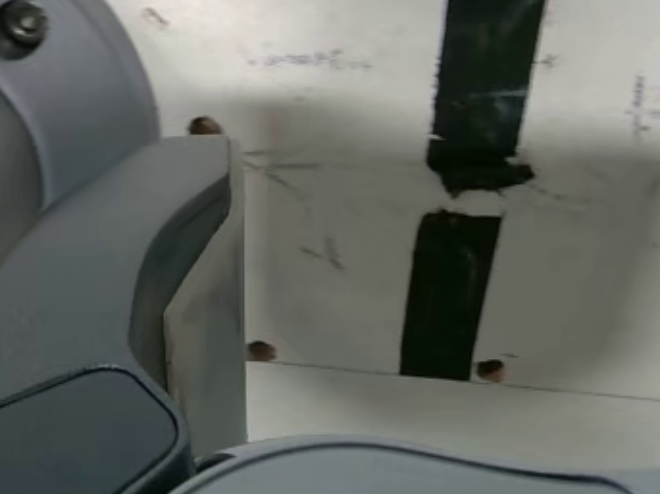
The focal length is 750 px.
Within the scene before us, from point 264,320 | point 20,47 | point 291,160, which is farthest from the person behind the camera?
point 264,320

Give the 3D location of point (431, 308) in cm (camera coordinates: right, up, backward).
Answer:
(2.6, -1.6, -20.1)

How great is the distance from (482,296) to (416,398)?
40mm

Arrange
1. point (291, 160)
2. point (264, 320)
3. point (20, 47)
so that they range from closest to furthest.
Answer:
1. point (20, 47)
2. point (291, 160)
3. point (264, 320)

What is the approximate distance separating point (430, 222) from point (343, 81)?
4.2cm

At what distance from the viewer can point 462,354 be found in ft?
0.687

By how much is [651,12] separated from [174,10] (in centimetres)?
9.5

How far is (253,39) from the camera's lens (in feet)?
0.529

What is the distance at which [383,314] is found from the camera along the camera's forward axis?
0.204 metres

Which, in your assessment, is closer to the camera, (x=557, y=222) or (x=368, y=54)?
(x=368, y=54)

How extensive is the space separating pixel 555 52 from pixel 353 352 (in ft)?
0.308

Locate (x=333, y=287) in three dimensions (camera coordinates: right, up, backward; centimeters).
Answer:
(0.0, -1.1, -19.9)

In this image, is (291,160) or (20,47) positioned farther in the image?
(291,160)

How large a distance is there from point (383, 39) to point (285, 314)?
8.0 cm

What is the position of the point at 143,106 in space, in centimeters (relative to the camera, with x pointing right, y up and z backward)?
(-4.1, 3.1, -16.1)

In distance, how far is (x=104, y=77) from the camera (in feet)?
0.511

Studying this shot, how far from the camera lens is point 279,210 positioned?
186 mm

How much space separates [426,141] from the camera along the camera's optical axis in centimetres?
17.4

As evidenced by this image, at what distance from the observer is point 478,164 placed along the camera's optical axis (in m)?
0.177

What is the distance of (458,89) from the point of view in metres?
0.167

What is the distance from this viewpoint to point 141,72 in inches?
6.41

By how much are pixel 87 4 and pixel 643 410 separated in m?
0.179

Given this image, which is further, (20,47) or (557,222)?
(557,222)
